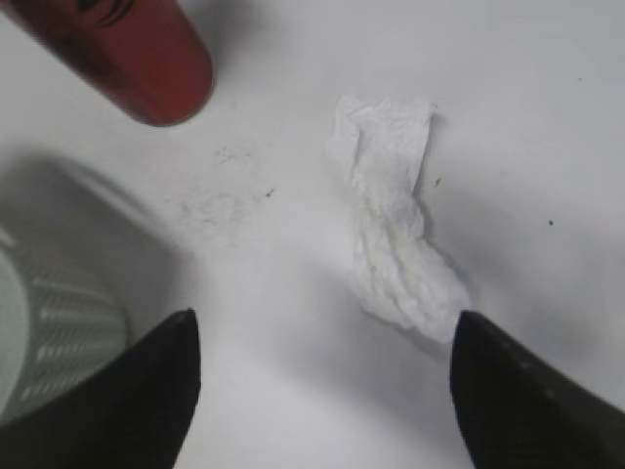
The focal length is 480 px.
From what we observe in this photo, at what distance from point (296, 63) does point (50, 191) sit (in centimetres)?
14.4

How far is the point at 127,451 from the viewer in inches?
3.17

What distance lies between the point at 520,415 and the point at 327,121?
0.187 metres

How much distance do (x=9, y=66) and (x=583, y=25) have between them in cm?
30.7

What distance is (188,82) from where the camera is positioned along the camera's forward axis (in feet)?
0.772

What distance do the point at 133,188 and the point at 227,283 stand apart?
7.1cm

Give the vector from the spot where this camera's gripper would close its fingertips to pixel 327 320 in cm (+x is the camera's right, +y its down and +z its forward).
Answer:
(0.4, 1.5, 10.7)

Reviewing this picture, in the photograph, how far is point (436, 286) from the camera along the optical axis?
222mm

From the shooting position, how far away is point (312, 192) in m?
0.241

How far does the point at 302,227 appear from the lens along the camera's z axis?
0.238 metres

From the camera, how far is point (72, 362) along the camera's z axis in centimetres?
17.9

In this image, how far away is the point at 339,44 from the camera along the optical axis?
0.255 meters

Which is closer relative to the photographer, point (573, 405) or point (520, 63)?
point (573, 405)

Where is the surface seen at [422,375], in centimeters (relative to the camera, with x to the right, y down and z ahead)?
(4.9, 7.1, 22.0)

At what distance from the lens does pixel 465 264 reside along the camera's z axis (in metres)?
0.229

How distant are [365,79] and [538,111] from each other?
0.288 feet

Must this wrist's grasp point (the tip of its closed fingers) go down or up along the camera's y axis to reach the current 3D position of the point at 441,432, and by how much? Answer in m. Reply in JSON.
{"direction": "down", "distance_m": 0.061}

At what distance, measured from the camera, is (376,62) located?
25.2 cm

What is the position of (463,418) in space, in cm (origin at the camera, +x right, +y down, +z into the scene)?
(3.4, 4.5, 11.1)

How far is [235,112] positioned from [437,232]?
0.395 feet

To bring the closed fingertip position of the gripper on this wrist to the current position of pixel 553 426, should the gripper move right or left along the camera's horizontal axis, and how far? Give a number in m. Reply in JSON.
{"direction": "right", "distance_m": 0.033}

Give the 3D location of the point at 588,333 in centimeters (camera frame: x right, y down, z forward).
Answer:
(12.3, 5.1, 21.9)

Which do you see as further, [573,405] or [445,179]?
[445,179]

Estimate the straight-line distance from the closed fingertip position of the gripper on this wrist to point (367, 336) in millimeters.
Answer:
109
